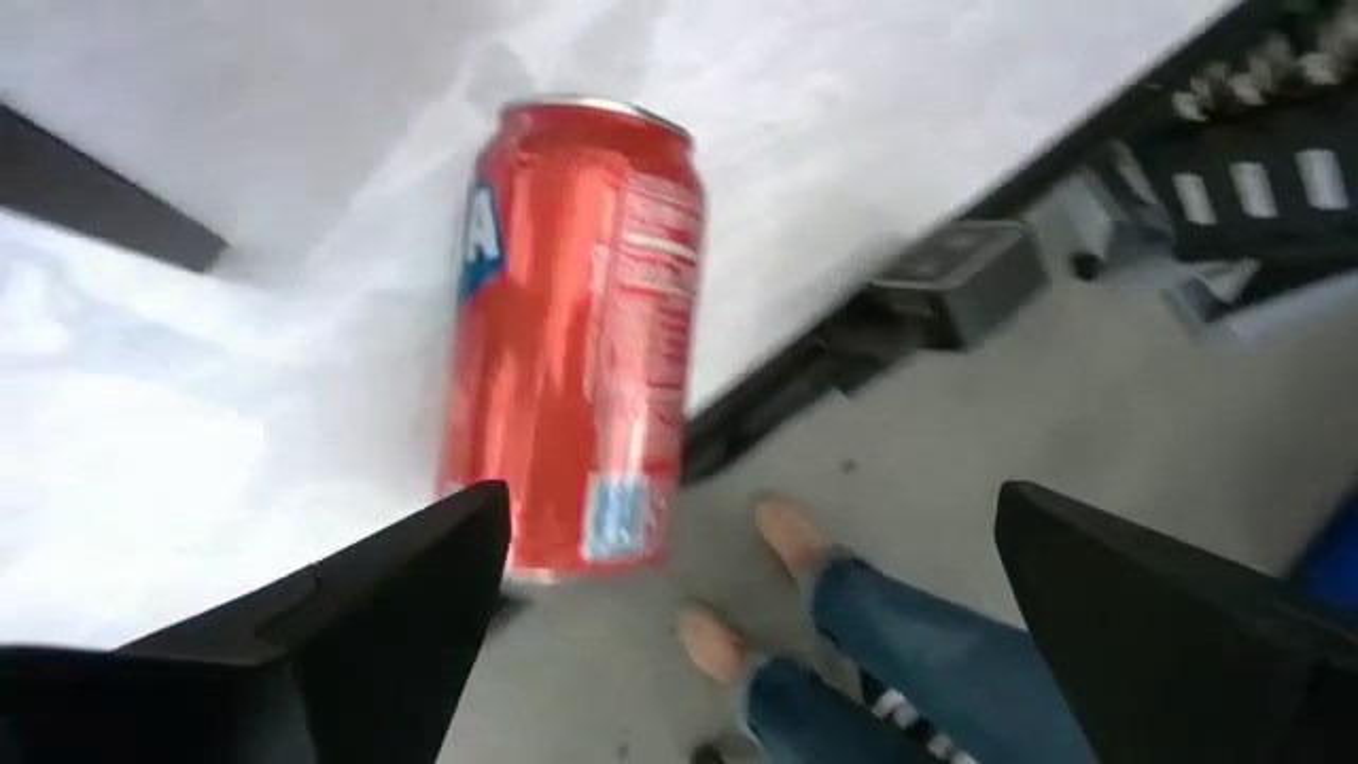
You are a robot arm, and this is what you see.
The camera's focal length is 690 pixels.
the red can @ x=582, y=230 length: 11.5 cm
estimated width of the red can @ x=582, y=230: 5.9 cm
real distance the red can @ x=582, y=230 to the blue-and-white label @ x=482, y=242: 2.6 cm
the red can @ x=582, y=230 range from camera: 16.1 cm
